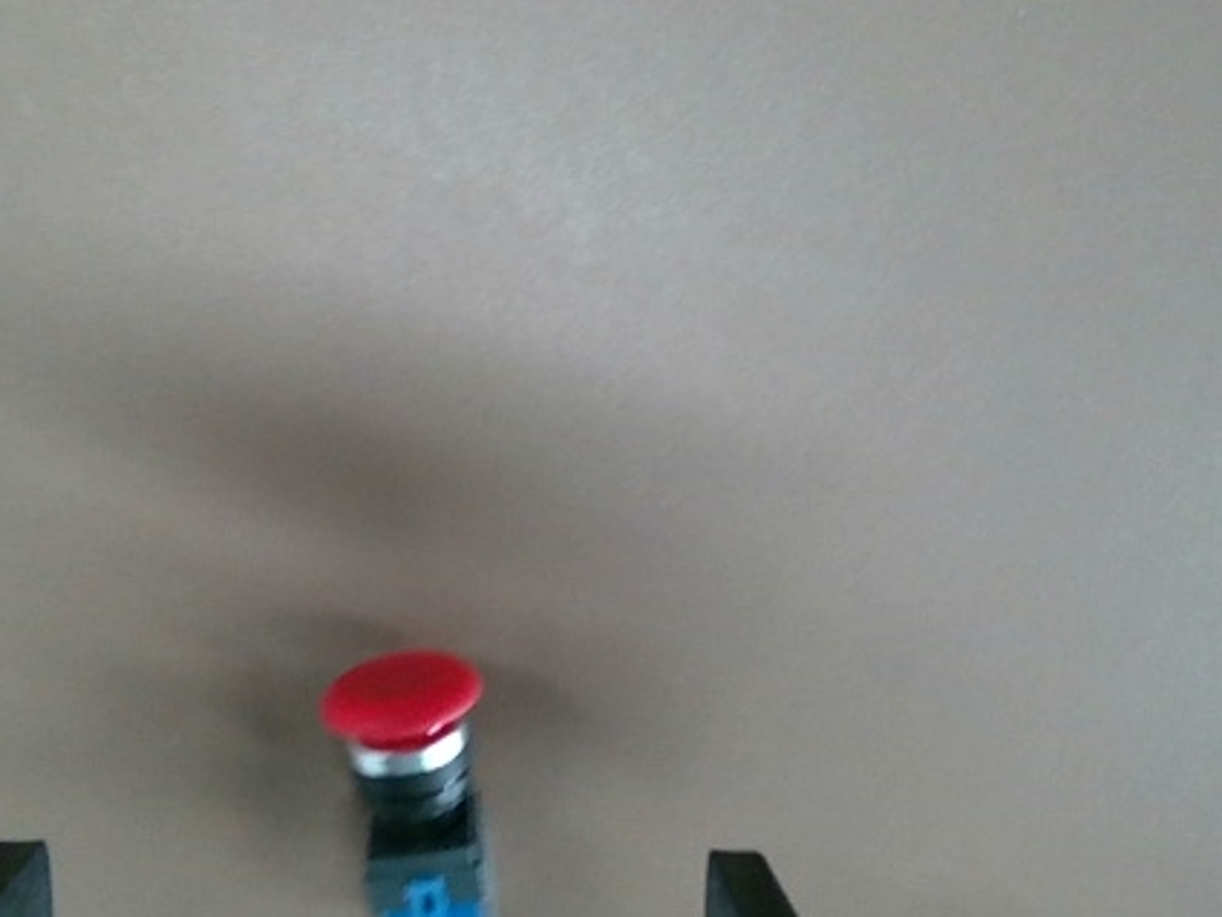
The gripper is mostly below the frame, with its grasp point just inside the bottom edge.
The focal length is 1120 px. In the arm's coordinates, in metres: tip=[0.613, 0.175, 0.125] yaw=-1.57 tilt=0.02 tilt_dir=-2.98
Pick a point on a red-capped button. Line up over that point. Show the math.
Red-capped button: at (402, 699)
Going straight down, the gripper lands at: (413, 640)
Offset right in the image ~ -0.002 m
Offset up in the image ~ -0.008 m
Image right, in the arm's axes = (cos(yaw), sin(yaw)) = (cos(-1.57), sin(-1.57)) = (0.001, -1.000)
Image up, in the arm's axes = (-sin(yaw), cos(yaw)) = (1.000, 0.001)
Move = offset right * image right + offset up * image up = -0.002 * (0.001, -1.000) + (-0.008) * (1.000, 0.001) = (-0.008, 0.002) m
New position = tip + move = (0.613, 0.175) + (-0.008, 0.002) = (0.605, 0.177) m
Distance to move = sqrt((-0.008)**2 + 0.002**2) = 0.008 m
Already lined up (within 0.02 m)? 0.008 < 0.02, so yes
